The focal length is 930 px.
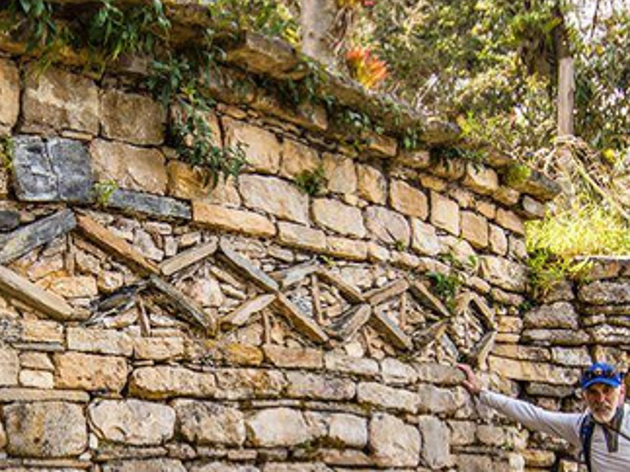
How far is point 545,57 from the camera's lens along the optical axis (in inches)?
586

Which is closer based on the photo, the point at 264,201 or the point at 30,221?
the point at 30,221

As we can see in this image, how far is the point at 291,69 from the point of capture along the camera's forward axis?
15.3ft

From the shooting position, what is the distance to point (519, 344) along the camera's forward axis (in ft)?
20.6

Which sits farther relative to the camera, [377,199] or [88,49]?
[377,199]

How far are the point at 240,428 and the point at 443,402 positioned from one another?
157 centimetres

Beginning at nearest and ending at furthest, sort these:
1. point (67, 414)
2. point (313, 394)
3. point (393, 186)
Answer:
point (67, 414) < point (313, 394) < point (393, 186)

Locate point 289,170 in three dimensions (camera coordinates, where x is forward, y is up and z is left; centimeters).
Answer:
(483, 33, 13)

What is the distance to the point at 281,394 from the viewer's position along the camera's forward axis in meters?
4.43

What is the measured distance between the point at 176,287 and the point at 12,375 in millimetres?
840

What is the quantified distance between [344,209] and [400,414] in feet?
3.79

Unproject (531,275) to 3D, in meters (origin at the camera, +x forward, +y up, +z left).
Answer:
(6.44, -0.28, -1.51)

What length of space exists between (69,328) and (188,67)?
132cm

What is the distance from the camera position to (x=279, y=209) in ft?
15.5

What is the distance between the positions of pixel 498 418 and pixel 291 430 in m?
1.88

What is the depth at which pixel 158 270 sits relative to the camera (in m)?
4.14

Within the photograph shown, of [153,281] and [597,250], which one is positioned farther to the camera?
[597,250]

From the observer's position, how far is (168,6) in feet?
13.6

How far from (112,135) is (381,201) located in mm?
1717

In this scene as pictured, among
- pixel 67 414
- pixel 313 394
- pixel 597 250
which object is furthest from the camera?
pixel 597 250

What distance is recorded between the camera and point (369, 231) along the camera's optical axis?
5188 millimetres

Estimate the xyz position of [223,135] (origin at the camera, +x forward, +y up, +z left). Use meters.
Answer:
(4.54, 0.47, 0.44)

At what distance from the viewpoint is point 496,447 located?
5639 mm
